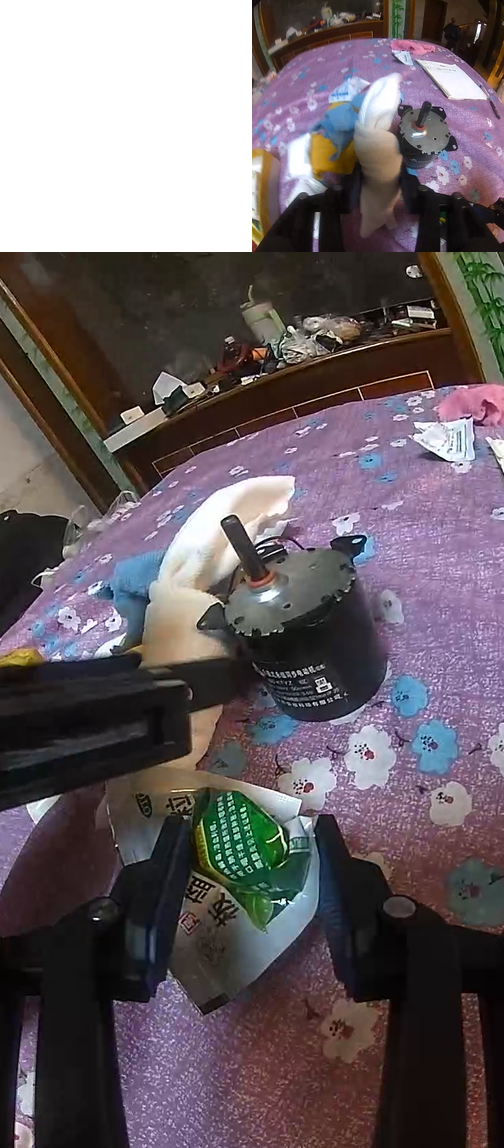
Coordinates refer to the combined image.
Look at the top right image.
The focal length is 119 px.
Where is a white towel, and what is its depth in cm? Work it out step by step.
Position in the image: (379, 140)
Edge pixels: (356, 155), (401, 155)
Size in the image = 401 - 356 = 45 px
True size ≈ 4.2 cm
Distance = focal length · true size / size in the image = 119 · 4.2 / 45 = 11.1 cm
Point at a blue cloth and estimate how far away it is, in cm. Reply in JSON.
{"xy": [340, 122], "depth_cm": 10.2}
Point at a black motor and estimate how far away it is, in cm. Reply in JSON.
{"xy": [424, 135], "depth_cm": 11.2}
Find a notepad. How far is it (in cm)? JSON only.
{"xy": [453, 81], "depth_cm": 25.9}
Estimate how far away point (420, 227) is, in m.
0.046
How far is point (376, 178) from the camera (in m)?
0.099
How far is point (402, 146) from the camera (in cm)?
11.7
